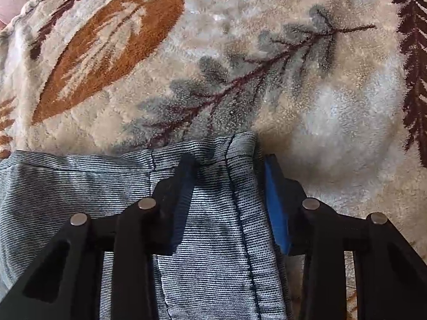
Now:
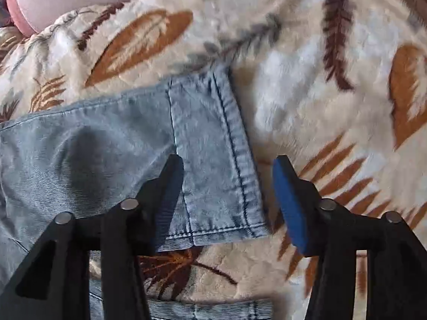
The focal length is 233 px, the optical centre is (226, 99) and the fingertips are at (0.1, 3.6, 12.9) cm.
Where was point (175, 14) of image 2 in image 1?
[157, 0]
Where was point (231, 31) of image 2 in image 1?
[250, 38]
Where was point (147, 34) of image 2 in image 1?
[113, 35]
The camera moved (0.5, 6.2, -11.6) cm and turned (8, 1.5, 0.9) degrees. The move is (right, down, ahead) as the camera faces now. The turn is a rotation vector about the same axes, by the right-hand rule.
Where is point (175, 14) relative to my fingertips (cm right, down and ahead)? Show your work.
In image 1: (157, 0)
Lens distortion: noticeable, but triangulation still works here
Corrected for the turn = (157, 0) rotated by (-8, -1.5, -0.9) degrees = (152, 37)
Disparity in x = 152 - 175 = -23 px
Pixels from centre = 152 - 226 = -74 px
Depth = (focal length · move right - pixels from centre · move ahead) / disparity = (233 · 0.5 - (-74) · (-11.6)) / (-23) = (116.5 - 858.4) / (-23) = -741.9 / (-23) = 32.3 cm
Right of the camera ≈ -7.5 cm
Down from the camera ≈ -12.6 cm
Offset = (right, down, depth) - fingertips = (-7.5, -12.6, 32.3) - (0.1, 3.6, 12.9) = (-7.6, -16.2, 19.4) cm
Is that point where the fingertips would close? no
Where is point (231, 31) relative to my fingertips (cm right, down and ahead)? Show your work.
In image 1: (250, 38)
Lens distortion: small
Corrected for the turn = (250, 38) rotated by (-8, -1.5, -0.9) degrees = (243, 72)
Disparity in y = 72 - 31 = 41 px
Pixels from centre = 72 - 99 = -27 px
Depth = (focal length · move down - pixels from centre · move ahead) / disparity = (233 · 6.2 - (-27) · (-11.6)) / 41 = (1444.6 - 313.2) / 41 = 1131.4 / 41 = 27.6 cm
Right of the camera = (x - centre x) · depth / focal length = (231 - 226) · 27.6 / 233 = 0.6 cm
Down from the camera = (y - centre y) · depth / focal length = (31 - 99) · 27.6 / 233 = -8.1 cm
Offset = (right, down, depth) - fingertips = (0.6, -8.1, 27.6) - (0.1, 3.6, 12.9) = (0.5, -11.7, 14.7) cm
Is that point where the fingertips would close? no
